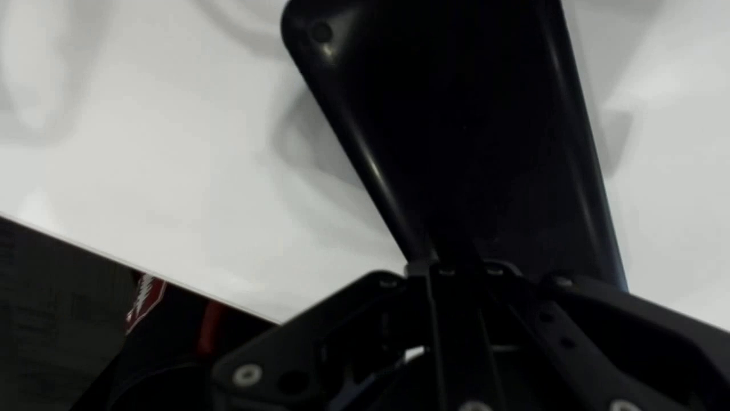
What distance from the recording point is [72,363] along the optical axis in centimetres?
128.6

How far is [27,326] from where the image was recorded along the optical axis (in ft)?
3.928

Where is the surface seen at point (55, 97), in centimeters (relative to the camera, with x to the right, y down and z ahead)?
(-11.5, -4.1, 15.4)

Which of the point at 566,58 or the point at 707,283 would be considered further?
the point at 707,283

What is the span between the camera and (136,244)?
18.8 cm

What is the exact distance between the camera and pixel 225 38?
0.145m

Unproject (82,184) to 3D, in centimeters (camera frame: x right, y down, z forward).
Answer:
(-11.8, -1.0, 17.3)

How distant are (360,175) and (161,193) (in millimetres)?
86

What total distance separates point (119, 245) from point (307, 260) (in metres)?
0.084

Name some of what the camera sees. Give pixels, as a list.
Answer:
- cover [467, 142]

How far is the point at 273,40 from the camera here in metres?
0.146

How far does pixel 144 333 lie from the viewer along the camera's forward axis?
0.320 meters

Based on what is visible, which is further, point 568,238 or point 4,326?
point 4,326

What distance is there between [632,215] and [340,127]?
5.50 inches

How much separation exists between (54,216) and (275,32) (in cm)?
12.6

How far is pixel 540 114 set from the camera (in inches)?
5.88

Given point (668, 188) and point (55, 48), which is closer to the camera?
point (55, 48)

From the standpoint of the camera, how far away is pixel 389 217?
16.3 centimetres
